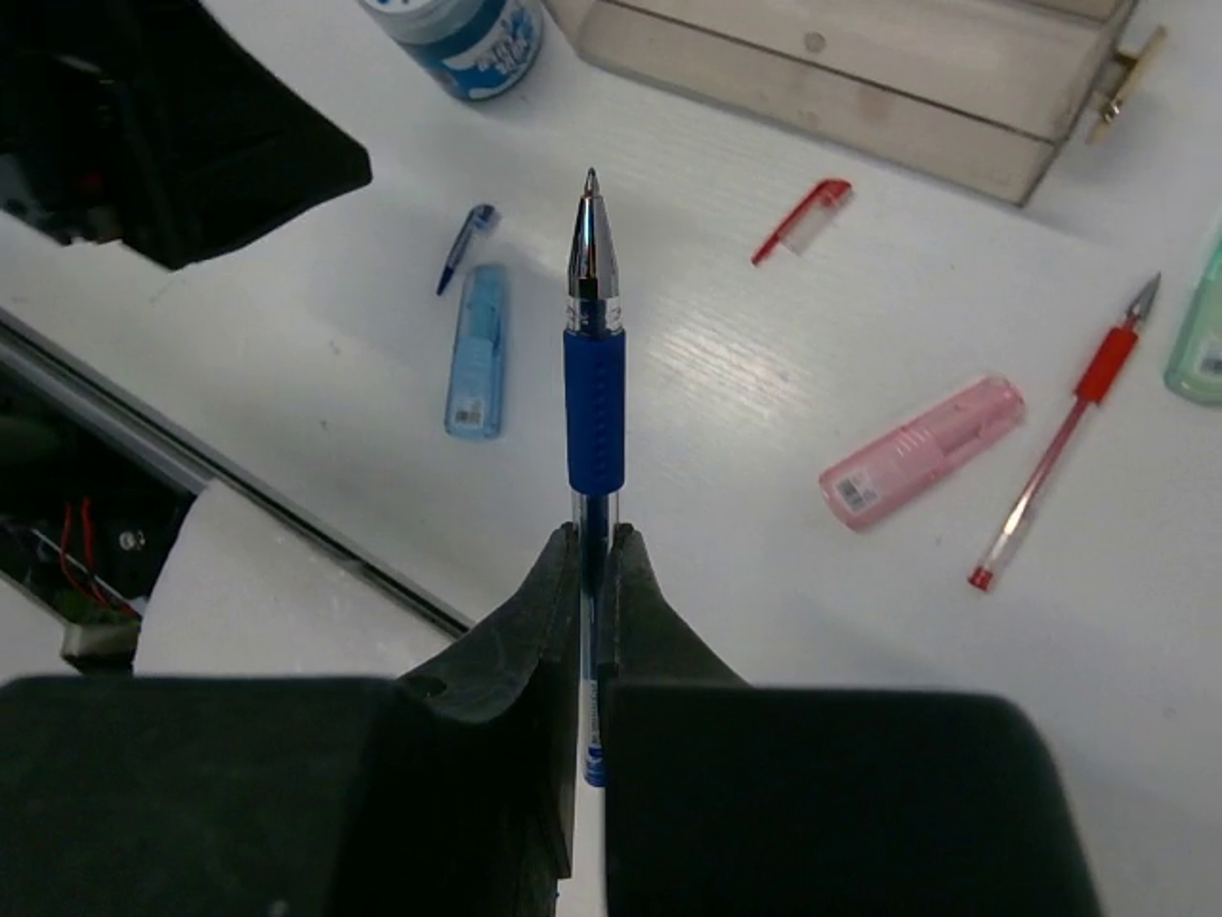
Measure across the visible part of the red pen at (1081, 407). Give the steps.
True size ~ 13.7 cm
Edge pixels: (976, 587), (1159, 276)
Apparent size = sqrt((1159 - 976)**2 + (587 - 276)**2) = 361 px
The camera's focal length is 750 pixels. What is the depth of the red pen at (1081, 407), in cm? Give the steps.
Depth = focal length * true size / apparent size = 750 * 13.7 / 361 = 28.5 cm
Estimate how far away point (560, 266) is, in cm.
35.9
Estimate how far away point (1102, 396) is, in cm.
28.2
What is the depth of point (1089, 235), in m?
0.292
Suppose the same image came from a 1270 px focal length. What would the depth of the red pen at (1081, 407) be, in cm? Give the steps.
Depth = focal length * true size / apparent size = 1270 * 13.7 / 361 = 48.2 cm
